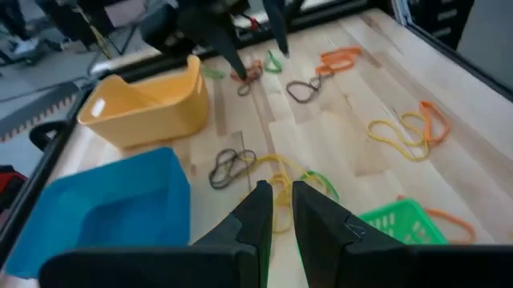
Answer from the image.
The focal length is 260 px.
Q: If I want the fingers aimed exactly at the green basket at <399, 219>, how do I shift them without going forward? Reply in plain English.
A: For a straight-on approach to the green basket at <399, 219>, shift the end effector 4.6 in right and 3.4 in down.
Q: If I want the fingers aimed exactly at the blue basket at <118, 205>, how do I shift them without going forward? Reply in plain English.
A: For a straight-on approach to the blue basket at <118, 205>, shift the end effector 8.5 in left and 6.1 in down.
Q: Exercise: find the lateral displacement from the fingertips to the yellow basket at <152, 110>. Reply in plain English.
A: The side-to-side move that centers the gripper on the yellow basket at <152, 110> is 6.7 in left.
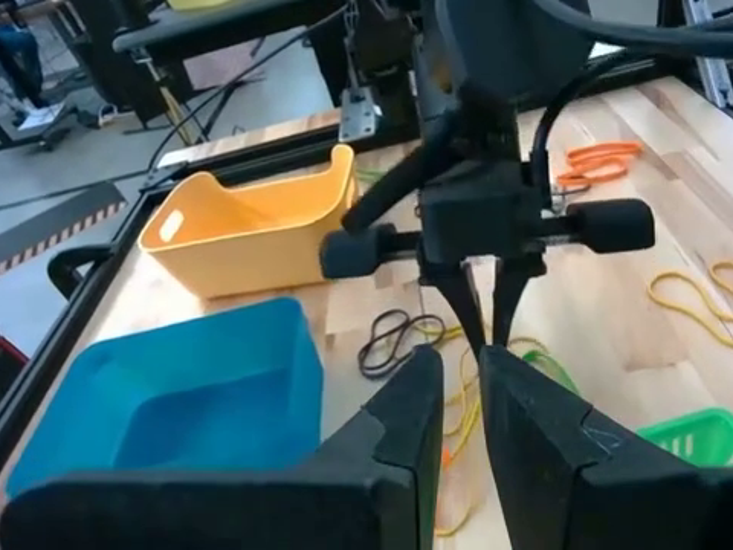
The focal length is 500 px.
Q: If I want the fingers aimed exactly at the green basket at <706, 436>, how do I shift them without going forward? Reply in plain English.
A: For a straight-on approach to the green basket at <706, 436>, shift the end effector 5.3 in right and 4.0 in down.
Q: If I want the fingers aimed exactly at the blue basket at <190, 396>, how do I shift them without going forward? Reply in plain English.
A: For a straight-on approach to the blue basket at <190, 396>, shift the end effector 7.8 in left and 6.9 in down.
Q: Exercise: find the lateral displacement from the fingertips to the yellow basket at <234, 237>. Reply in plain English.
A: The side-to-side move that centers the gripper on the yellow basket at <234, 237> is 6.7 in left.
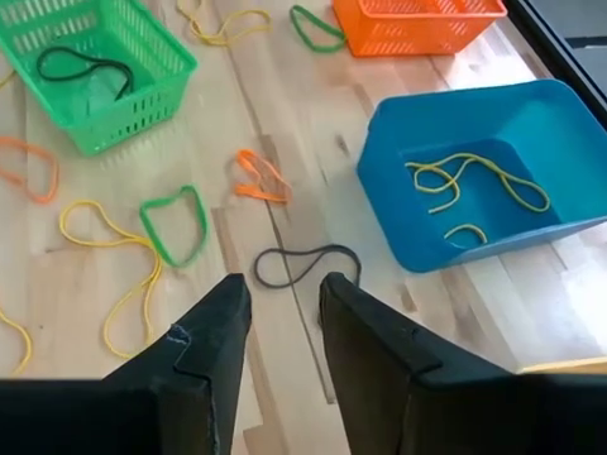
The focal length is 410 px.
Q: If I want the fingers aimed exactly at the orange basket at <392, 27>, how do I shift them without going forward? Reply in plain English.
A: For a straight-on approach to the orange basket at <392, 27>, shift the end effector 4.8 in right and 3.7 in up.
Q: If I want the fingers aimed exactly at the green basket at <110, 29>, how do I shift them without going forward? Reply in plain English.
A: For a straight-on approach to the green basket at <110, 29>, shift the end effector 5.6 in left and 3.6 in up.
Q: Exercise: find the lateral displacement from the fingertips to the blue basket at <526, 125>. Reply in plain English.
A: The side-to-side move that centers the gripper on the blue basket at <526, 125> is 9.4 in right.
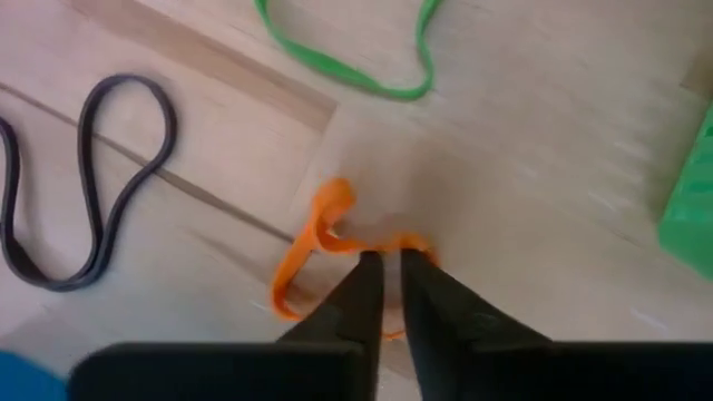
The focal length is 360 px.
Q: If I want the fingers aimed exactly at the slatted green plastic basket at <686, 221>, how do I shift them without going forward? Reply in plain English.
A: For a straight-on approach to the slatted green plastic basket, shift the end effector 2.7 in right and 0.9 in up.
